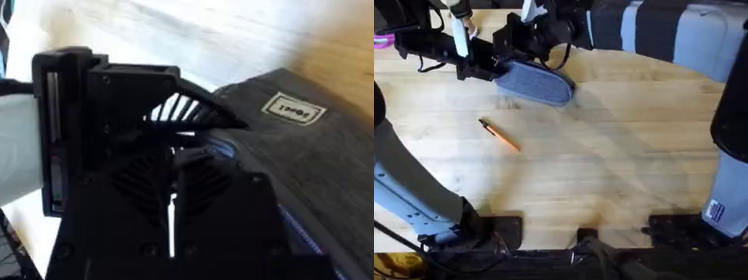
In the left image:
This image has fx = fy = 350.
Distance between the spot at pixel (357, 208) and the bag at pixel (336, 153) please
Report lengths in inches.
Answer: It comes to 1.8 inches.
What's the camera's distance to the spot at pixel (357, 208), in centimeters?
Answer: Somewhere near 18.5 centimeters.
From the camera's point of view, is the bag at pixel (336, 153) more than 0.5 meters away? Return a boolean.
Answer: False
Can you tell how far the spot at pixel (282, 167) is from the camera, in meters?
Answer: Roughly 0.210 meters from the viewpoint.
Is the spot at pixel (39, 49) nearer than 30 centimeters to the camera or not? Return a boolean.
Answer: False
